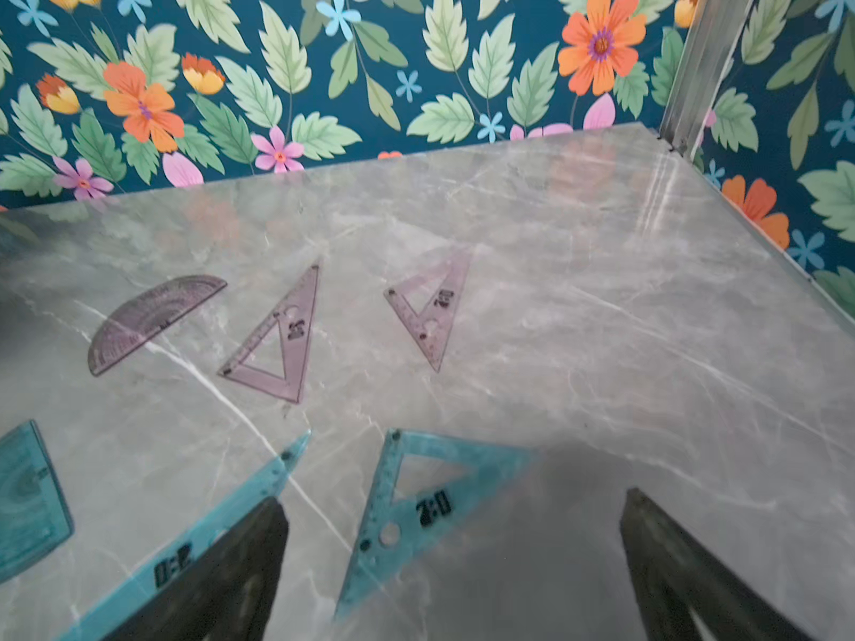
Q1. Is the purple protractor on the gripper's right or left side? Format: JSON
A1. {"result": "left"}

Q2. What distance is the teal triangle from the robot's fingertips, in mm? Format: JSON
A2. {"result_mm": 92}

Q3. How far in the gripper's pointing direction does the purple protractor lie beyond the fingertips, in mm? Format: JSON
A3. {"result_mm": 185}

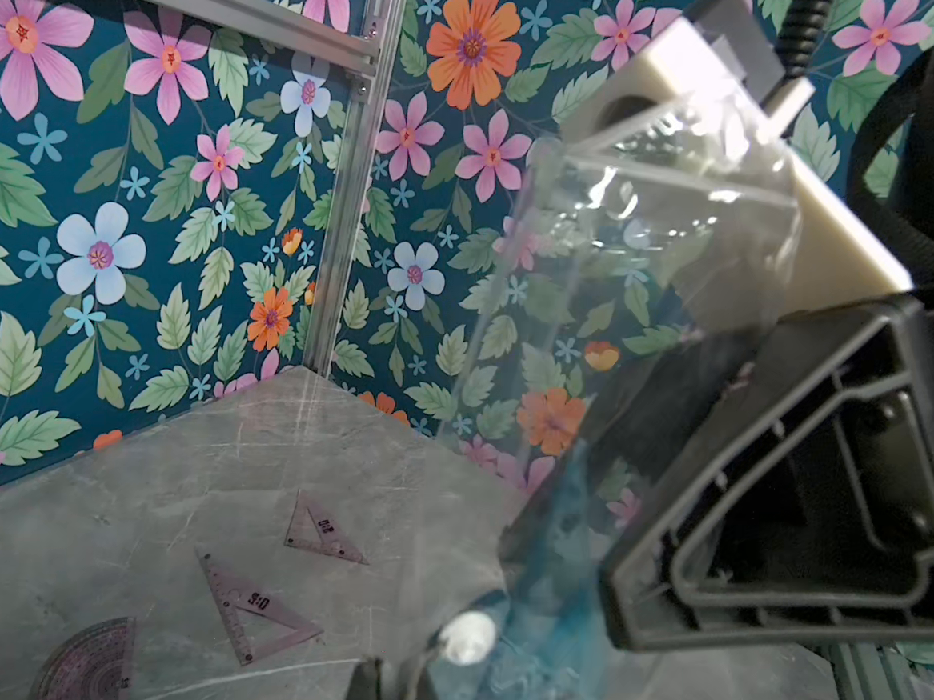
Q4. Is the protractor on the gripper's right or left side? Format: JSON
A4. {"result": "left"}

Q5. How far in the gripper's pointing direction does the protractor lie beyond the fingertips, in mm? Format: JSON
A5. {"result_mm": 162}

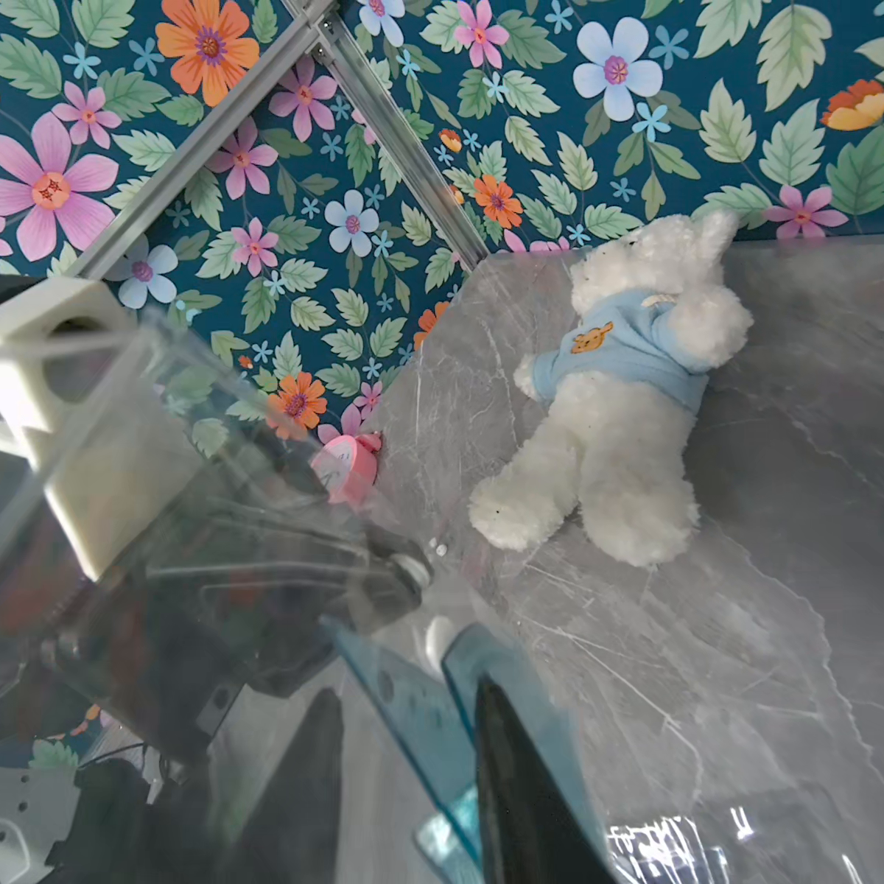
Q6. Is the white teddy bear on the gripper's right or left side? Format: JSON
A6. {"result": "right"}

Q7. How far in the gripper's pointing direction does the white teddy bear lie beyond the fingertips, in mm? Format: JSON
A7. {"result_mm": 274}

